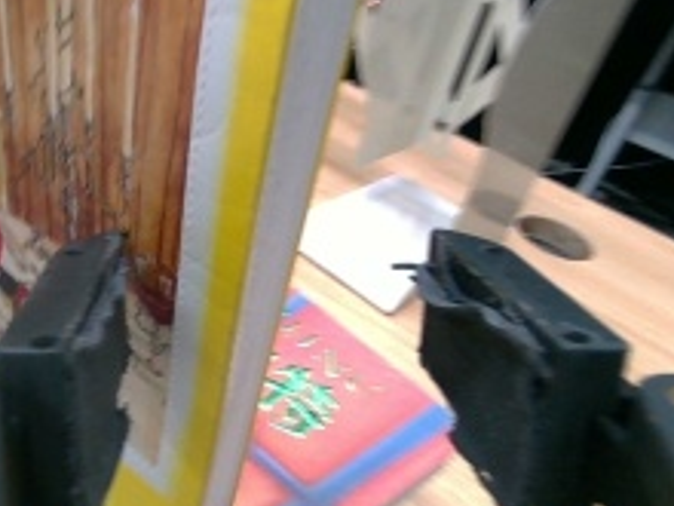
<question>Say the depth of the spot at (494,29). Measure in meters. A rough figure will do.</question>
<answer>0.42 meters</answer>
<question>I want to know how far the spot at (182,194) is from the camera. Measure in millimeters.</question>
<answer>96 millimeters</answer>
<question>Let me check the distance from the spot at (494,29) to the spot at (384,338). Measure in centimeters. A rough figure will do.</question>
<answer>21 centimeters</answer>
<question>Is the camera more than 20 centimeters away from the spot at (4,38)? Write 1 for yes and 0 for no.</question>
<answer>0</answer>
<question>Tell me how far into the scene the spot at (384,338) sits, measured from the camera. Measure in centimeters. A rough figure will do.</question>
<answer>33 centimeters</answer>
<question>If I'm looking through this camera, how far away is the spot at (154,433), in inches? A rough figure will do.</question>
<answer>5 inches</answer>
